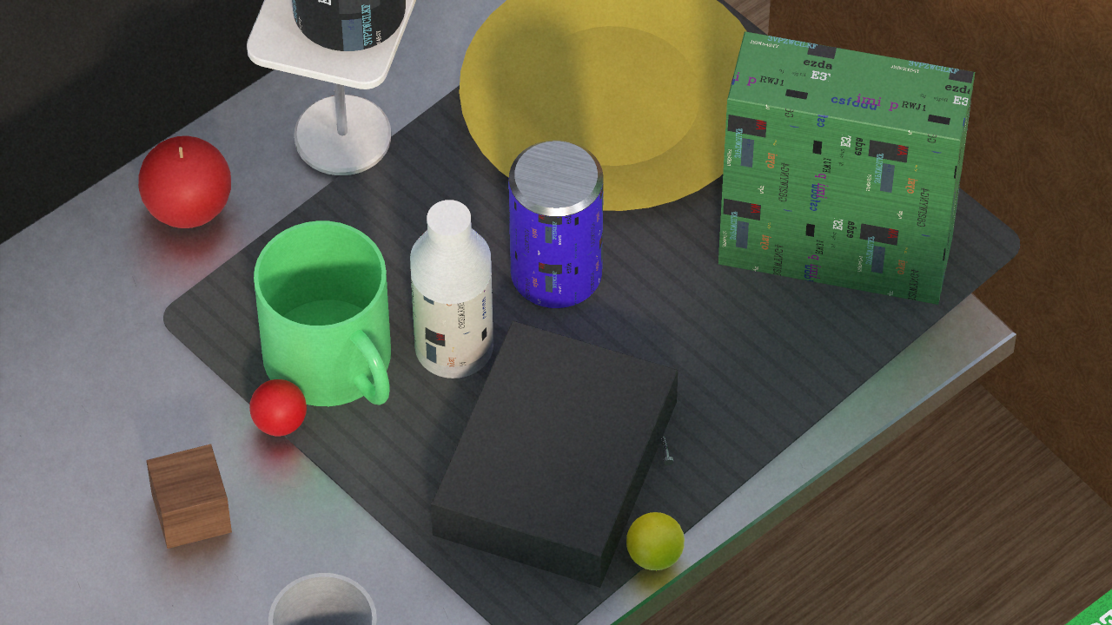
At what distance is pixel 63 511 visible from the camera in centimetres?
283.0

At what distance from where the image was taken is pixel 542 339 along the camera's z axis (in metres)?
2.855

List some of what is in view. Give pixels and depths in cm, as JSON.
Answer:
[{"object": "ball", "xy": [278, 407], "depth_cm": 283.2}, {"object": "box", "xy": [843, 167], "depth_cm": 281.3}]

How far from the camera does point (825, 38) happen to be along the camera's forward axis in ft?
11.427

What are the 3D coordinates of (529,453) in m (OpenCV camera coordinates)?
(-0.018, 0.097, 2.803)

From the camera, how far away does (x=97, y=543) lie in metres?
2.815

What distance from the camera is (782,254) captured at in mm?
2915

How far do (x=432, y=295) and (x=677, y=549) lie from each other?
0.797ft

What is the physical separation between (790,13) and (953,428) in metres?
0.396

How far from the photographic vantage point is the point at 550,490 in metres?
2.786

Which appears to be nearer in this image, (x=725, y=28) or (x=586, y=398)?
(x=586, y=398)

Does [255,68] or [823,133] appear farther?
[255,68]

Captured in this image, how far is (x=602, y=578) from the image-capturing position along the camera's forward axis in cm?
278.9

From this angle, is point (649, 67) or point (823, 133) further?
point (649, 67)

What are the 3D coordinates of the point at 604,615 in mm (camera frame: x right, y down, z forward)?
(33, 207, 2783)

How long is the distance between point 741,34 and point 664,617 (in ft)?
2.099

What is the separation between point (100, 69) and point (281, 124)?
0.775ft

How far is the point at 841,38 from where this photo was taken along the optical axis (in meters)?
3.460
